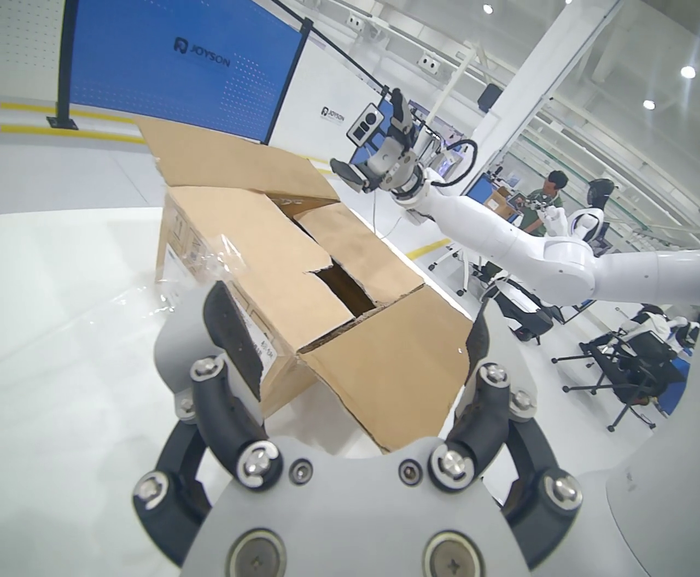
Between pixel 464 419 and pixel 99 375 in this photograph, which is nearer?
pixel 464 419

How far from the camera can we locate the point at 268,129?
2.403 meters

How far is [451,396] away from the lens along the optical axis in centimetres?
24.5

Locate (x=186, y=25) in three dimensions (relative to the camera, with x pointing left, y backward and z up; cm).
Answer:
(105.5, -146.1, 161.5)

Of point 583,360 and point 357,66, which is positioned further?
point 583,360

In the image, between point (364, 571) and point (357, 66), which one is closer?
point (364, 571)

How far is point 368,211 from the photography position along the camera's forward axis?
3.139 m

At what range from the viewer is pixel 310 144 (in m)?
2.891

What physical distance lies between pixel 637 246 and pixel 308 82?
6617 millimetres

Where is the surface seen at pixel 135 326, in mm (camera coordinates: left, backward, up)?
(271, -308, -46)

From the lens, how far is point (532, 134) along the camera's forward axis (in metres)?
5.372

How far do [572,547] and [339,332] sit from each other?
40.4cm

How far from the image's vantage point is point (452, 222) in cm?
48.1

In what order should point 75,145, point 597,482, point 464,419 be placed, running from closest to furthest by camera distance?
point 464,419
point 597,482
point 75,145

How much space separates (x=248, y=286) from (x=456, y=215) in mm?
393

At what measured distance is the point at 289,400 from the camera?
0.338 metres

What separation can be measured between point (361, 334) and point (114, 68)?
89.32 inches

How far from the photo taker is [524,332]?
2605 millimetres

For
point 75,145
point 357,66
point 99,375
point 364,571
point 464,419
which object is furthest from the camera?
point 357,66

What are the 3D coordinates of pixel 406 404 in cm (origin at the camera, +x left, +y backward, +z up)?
(-4.1, -21.3, -9.5)

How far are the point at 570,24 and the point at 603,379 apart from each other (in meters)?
4.851

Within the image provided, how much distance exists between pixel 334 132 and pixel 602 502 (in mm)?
3432

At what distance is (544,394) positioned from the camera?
212.2 centimetres
